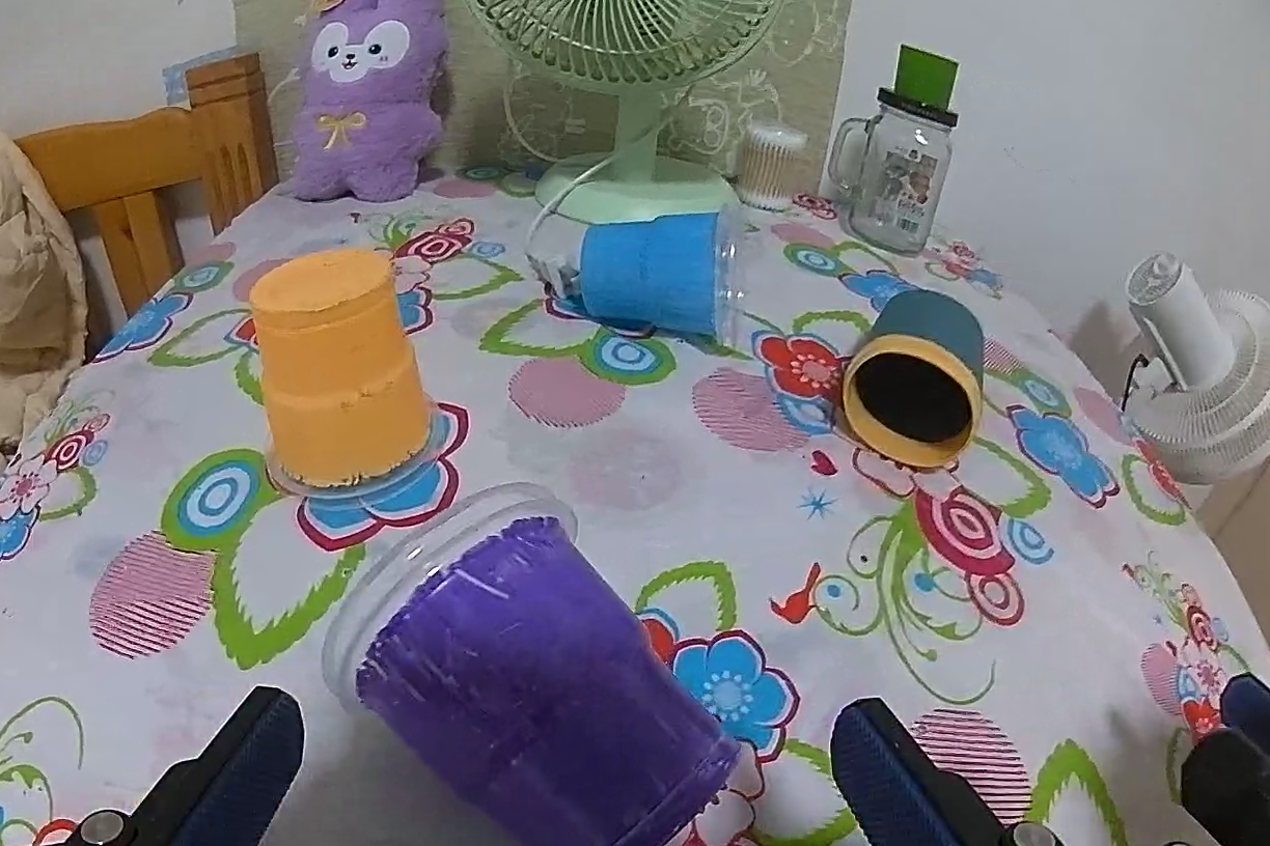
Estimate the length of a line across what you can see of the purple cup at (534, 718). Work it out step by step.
Actual size ≈ 5.3 cm
Endpoints: (451, 788), (643, 630)
Size in pixels = √((643 − 451)² + (788 − 630)²) = 249 px
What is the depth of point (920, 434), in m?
0.28
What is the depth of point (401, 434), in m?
0.24
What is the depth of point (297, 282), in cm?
20.5
